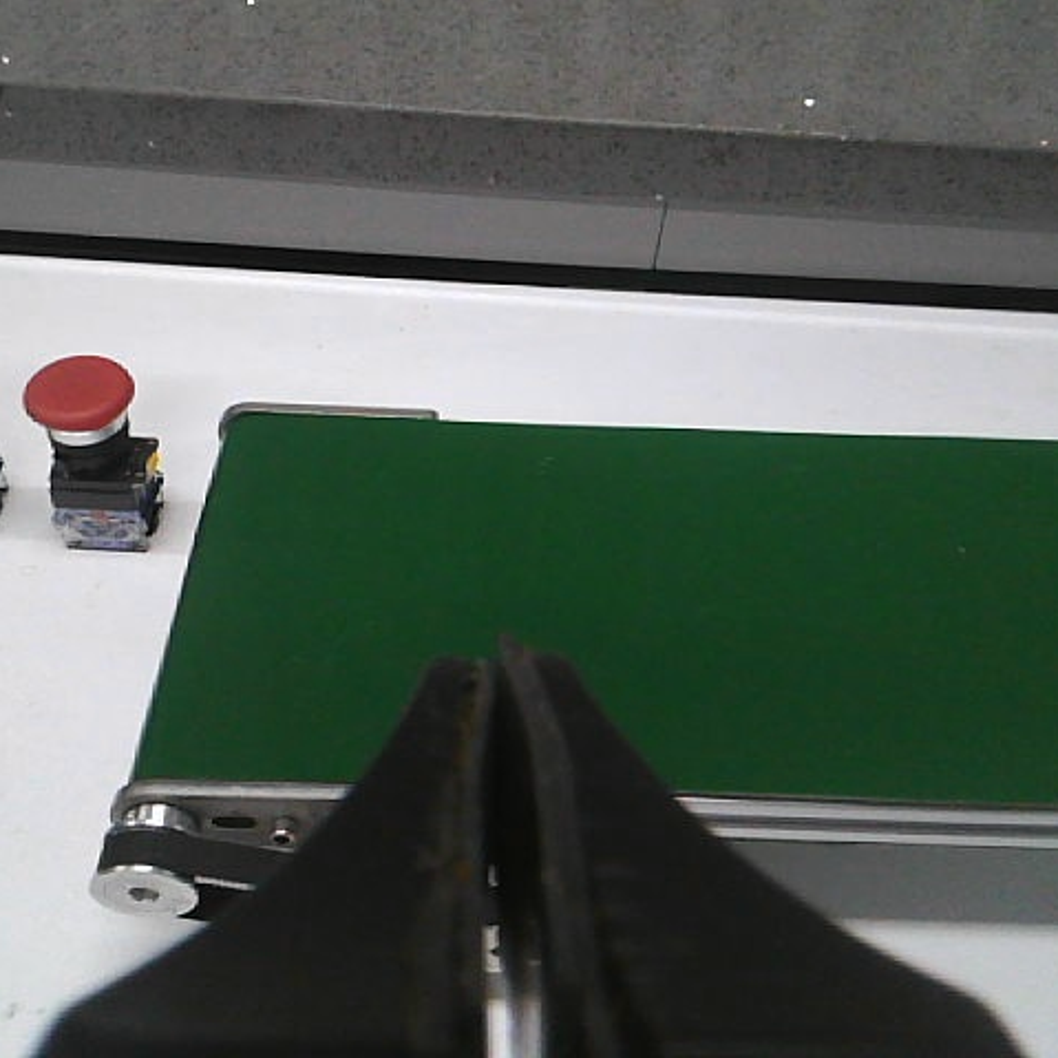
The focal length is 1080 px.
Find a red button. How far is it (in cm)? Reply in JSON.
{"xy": [78, 394], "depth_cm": 39.8}
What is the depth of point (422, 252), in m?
0.58
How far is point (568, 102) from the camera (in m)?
0.52
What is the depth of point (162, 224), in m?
0.57
